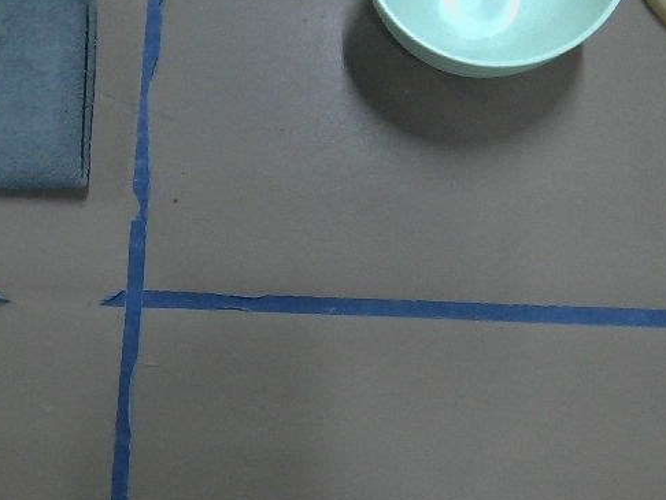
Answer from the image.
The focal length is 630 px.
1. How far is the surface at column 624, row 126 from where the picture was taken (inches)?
14.6 inches.
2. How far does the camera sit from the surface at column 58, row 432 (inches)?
13.6 inches.
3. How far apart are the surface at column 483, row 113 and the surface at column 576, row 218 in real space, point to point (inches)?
3.1 inches.
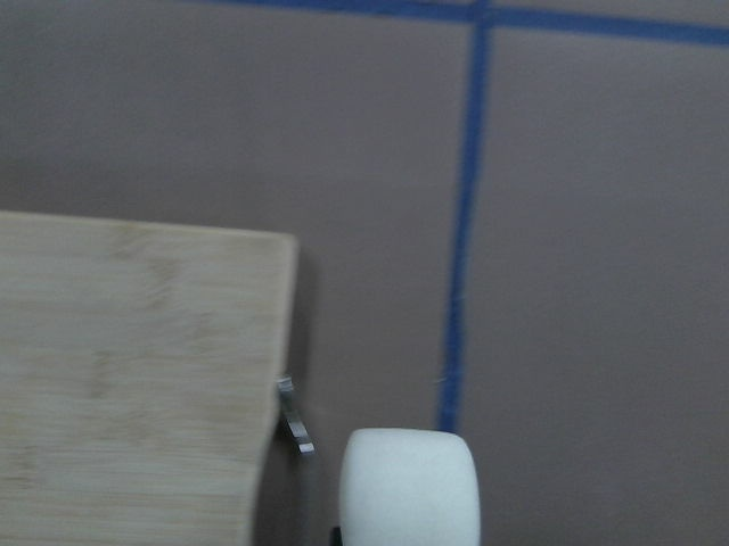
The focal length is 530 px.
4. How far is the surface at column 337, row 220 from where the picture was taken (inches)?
9.4 inches.
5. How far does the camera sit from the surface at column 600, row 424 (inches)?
9.5 inches.
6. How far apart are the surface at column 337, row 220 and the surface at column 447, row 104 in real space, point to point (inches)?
2.9 inches.
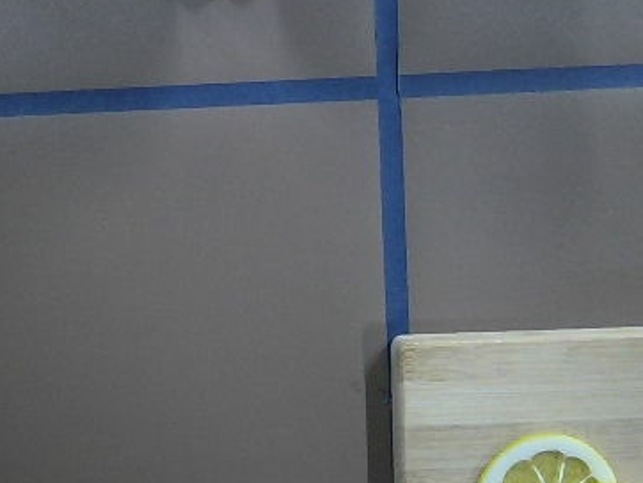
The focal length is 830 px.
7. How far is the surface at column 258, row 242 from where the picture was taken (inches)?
14.0 inches.
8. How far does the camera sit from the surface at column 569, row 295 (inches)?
14.3 inches.
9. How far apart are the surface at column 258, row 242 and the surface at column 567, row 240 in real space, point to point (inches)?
5.2 inches.
